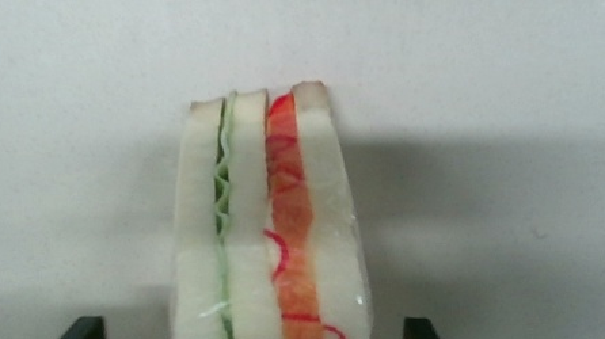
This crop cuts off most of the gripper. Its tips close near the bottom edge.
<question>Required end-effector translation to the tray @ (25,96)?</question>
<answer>8.0 cm left, 7.0 cm up, 2.6 cm forward</answer>
